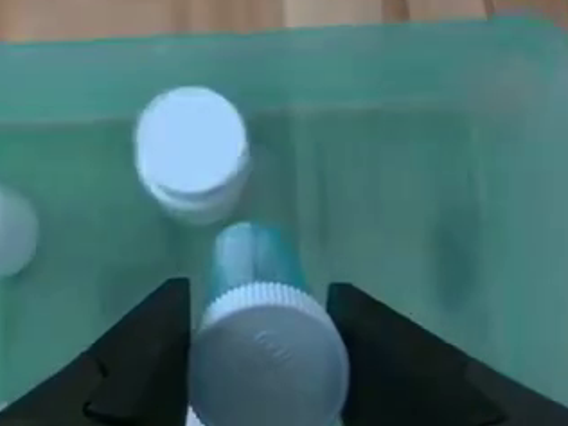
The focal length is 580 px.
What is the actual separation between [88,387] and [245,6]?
0.24 metres

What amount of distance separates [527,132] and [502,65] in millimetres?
32

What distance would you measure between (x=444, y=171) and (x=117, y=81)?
0.499ft

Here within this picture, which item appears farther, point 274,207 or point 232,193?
point 274,207

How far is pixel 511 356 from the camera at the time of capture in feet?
0.84

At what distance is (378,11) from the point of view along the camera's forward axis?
10.83 inches

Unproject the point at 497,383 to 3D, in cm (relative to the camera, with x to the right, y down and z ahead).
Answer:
(2.4, 2.0, 7.1)

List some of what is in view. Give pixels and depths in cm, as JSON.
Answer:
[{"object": "pill bottle", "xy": [261, 349], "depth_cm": 8.7}]

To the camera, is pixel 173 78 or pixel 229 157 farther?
pixel 173 78

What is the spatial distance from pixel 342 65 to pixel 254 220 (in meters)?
0.08

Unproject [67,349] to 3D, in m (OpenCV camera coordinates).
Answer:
(-0.093, 0.059, 0.240)

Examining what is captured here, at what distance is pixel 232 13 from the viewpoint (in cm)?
26.8

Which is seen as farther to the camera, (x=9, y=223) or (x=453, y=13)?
(x=453, y=13)

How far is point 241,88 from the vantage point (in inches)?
10.43

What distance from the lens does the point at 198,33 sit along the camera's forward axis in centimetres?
26.8

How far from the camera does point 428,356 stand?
0.08 metres

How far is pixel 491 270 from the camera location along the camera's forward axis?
0.26 m

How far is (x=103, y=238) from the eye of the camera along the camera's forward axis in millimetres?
248
